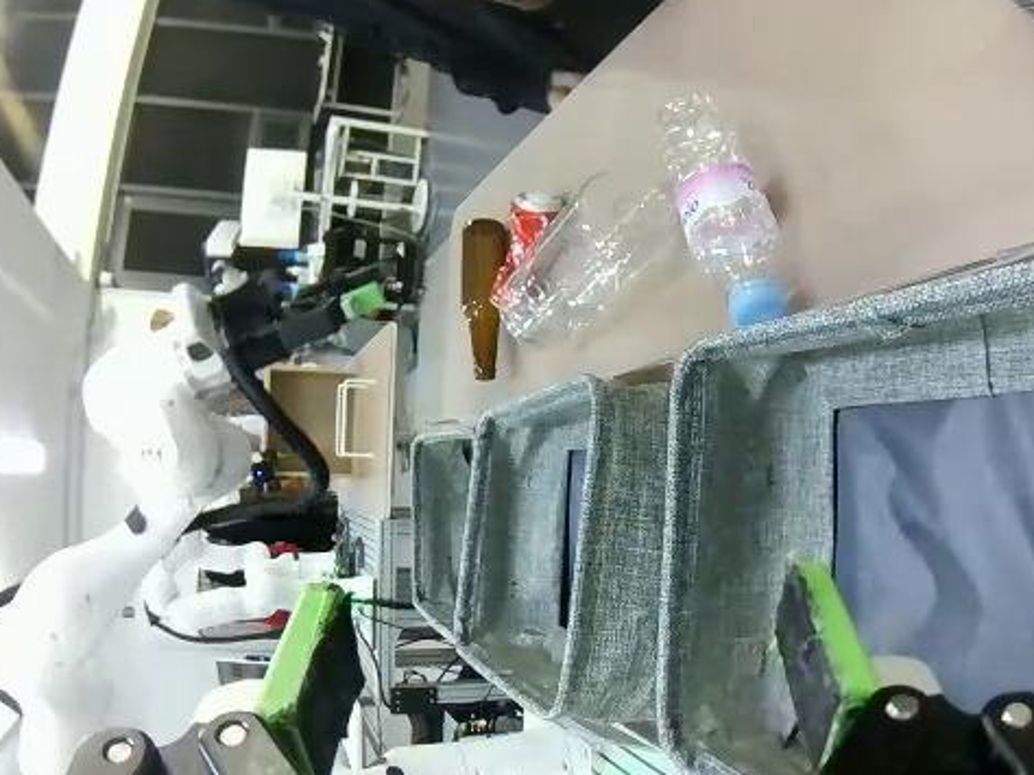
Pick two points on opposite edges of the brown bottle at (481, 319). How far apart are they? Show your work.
True size ≈ 19.4 cm
Edge pixels: (479, 378), (486, 219)
Size in the image = √((486 − 479)² + (378 − 219)²) = 159 px
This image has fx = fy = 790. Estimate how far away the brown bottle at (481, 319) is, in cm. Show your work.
Depth = focal length × true size / size in the image = 790 × 19.4 / 159 = 96.4 cm
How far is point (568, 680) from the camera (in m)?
0.446
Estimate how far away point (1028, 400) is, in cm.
28.3
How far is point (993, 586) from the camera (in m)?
0.293
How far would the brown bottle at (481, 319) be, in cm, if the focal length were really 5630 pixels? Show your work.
Depth = focal length × true size / size in the image = 5630 × 19.4 / 159 = 686.9 cm
